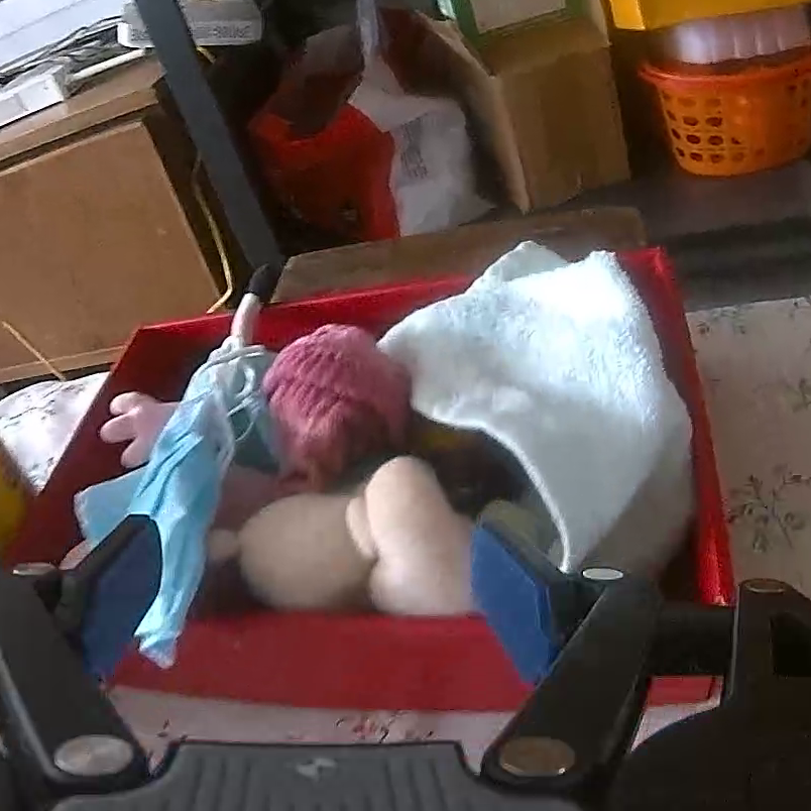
With the pink knitted ball as the goal, is the required motion of the white towel seen at (x=547, y=356) to the left or to the right in the image?
Left.
Horizontal direction for moving the plastic bag seen at (x=361, y=156) to the white towel seen at (x=547, y=356)? (left/right)
Right.
To reach where the red box seen at (x=328, y=662) sits, must the plastic bag seen at (x=361, y=156) move closer to the camera or farther from the camera?
Closer.
Given a 3.7 cm finger opening, is the pink knitted ball narrow enough? Answer yes or no.
No.
If the red box seen at (x=328, y=662) had to go to where the white towel seen at (x=547, y=356) is, what would the move be in the camera's left/right, up/down and forward/back directions? A rough figure will do.
Right 7 cm, up 10 cm and forward 0 cm.
